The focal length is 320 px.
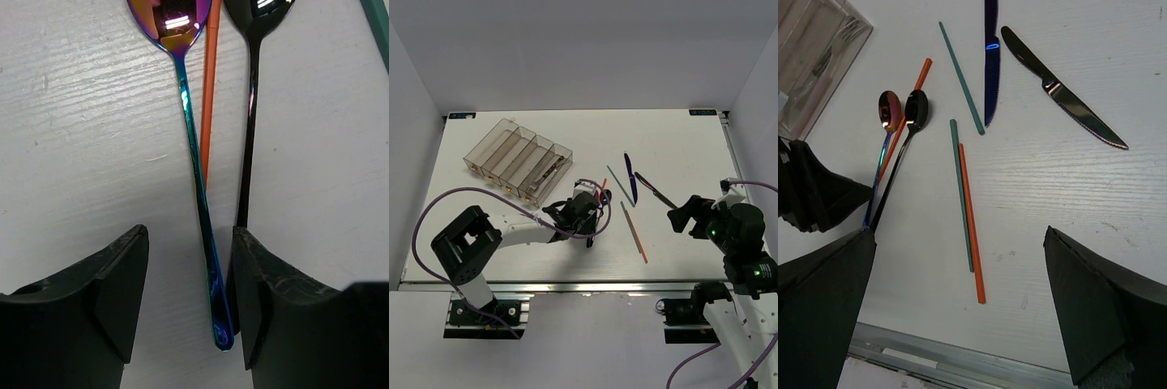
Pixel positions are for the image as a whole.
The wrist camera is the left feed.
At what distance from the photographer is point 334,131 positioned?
168mm

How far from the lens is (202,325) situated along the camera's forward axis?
0.18 meters

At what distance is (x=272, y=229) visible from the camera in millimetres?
172

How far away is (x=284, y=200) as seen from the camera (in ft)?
0.56

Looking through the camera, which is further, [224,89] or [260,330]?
[224,89]

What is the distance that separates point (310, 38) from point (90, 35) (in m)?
0.11

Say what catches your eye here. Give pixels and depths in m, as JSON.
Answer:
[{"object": "dark spoon", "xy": [249, 146], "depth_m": 0.161}, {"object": "orange chopstick", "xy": [208, 89], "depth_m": 0.155}]

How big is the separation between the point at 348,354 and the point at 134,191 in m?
0.13

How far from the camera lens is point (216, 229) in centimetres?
16.8

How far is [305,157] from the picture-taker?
0.551ft

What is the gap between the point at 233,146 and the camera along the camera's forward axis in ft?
0.53

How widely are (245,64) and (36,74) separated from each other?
98 mm

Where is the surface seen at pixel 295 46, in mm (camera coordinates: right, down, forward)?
(51, -74, 158)

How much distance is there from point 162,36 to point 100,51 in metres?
0.03

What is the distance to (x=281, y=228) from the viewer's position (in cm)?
17.3

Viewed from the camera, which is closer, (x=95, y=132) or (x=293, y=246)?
(x=95, y=132)

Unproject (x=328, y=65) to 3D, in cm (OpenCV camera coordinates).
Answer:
(6.9, -6.6, 16.1)
